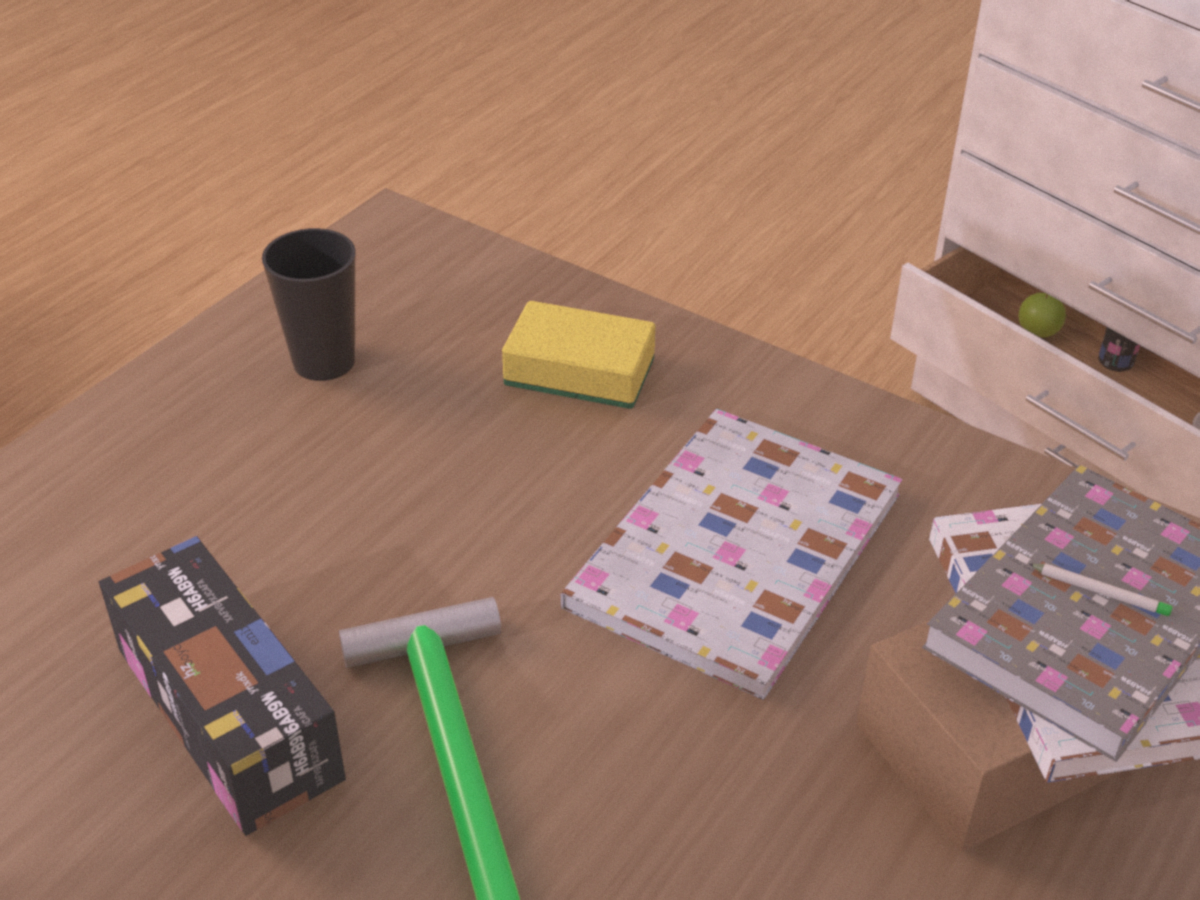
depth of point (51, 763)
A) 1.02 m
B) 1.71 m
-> A)
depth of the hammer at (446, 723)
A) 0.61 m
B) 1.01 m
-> B)
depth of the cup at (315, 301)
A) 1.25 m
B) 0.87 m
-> A)
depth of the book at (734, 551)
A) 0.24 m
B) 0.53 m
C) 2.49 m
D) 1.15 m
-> D)
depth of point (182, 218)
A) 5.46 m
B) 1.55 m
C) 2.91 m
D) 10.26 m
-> C)
